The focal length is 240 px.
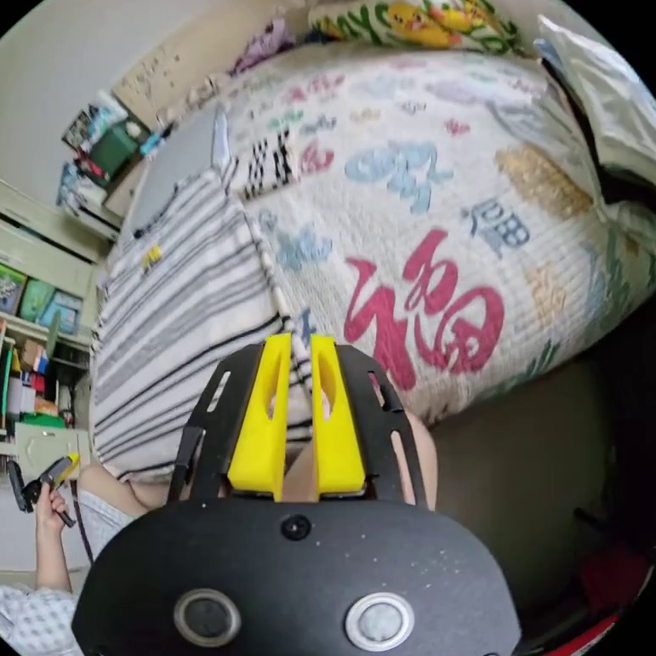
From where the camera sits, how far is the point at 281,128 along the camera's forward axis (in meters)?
0.464

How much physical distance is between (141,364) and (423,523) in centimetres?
49.7

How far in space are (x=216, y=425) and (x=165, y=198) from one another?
80.1 centimetres

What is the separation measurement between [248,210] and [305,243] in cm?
16.4

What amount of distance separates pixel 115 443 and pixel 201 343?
33.4 centimetres

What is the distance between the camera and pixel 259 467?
59 mm

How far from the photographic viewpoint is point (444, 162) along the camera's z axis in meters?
0.301

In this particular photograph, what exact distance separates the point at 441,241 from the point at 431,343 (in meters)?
0.128

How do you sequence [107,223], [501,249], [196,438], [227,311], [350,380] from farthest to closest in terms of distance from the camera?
1. [107,223]
2. [227,311]
3. [501,249]
4. [350,380]
5. [196,438]

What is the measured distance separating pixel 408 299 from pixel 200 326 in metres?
0.299

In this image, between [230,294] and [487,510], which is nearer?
[230,294]

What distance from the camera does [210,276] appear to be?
365 millimetres

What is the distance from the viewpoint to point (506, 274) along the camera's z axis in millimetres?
237

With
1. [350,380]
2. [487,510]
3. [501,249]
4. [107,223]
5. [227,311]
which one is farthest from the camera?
[107,223]

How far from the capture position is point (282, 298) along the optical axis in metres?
0.310

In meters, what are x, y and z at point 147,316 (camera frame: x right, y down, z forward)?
(-0.365, -0.028, 0.402)

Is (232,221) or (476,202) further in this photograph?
(232,221)

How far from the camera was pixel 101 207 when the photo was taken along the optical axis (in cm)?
119.5

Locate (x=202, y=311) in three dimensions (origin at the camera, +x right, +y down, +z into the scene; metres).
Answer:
(-0.198, -0.028, 0.346)

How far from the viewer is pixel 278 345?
0.109 m

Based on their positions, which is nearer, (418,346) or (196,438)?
(196,438)

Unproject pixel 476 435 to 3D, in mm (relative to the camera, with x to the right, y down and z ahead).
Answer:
(451, 305, 598)

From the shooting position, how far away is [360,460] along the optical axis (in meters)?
0.063
